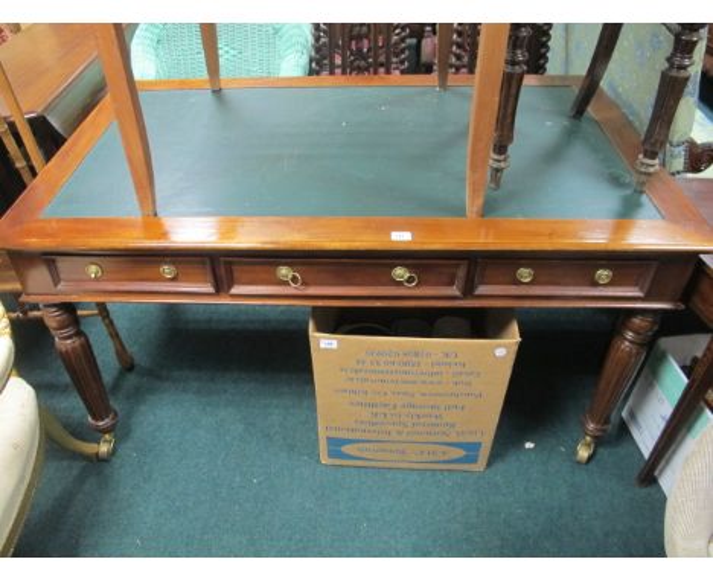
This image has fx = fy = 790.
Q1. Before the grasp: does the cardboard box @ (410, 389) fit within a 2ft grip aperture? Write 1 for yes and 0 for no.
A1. 1

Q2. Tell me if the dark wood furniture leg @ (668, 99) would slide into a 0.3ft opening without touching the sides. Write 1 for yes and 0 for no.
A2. 1

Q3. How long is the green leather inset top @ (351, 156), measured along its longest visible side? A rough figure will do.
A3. about 4ft

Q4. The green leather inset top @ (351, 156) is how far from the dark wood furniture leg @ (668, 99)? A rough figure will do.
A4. about 2ft

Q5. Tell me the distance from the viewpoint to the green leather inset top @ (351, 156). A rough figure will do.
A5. about 6ft

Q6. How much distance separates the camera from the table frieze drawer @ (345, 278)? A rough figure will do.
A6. about 6ft

